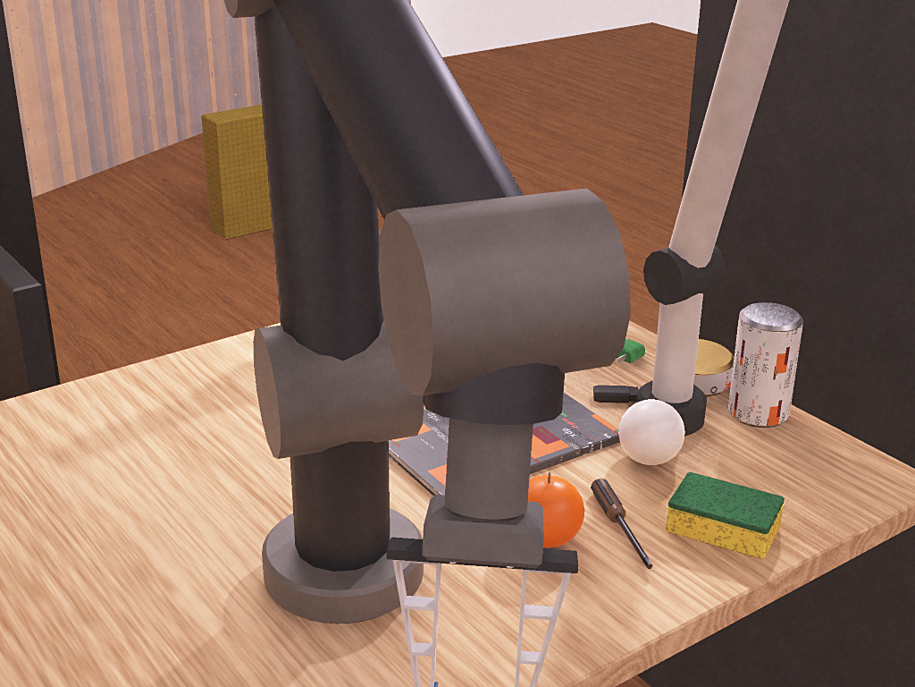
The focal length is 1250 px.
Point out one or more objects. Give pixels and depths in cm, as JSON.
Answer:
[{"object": "screwdriver", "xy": [616, 513], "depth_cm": 117.9}, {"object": "sponge", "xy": [725, 514], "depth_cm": 114.2}]

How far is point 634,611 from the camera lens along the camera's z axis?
1070 mm

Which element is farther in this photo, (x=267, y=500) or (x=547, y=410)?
(x=267, y=500)

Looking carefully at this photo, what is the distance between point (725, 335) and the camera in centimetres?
194.9

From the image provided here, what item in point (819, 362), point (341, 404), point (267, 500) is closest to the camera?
point (341, 404)

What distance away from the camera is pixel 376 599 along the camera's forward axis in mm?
1046

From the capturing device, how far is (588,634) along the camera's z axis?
3.421ft

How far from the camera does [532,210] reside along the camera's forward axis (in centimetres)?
70.1

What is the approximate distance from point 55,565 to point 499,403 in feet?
1.939

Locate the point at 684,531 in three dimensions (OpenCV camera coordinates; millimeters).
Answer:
(212, 175, 1164)

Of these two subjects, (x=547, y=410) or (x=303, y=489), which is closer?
(x=547, y=410)

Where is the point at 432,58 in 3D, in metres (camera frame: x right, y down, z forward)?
(-0.016, -0.181, 0.793)

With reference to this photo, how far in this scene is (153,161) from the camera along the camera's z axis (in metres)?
5.063

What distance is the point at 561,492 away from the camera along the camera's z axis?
1126 millimetres

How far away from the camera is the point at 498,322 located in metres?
0.677

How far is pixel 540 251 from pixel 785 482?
0.663 meters

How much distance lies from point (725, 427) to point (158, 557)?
610 mm

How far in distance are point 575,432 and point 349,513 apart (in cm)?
35.8
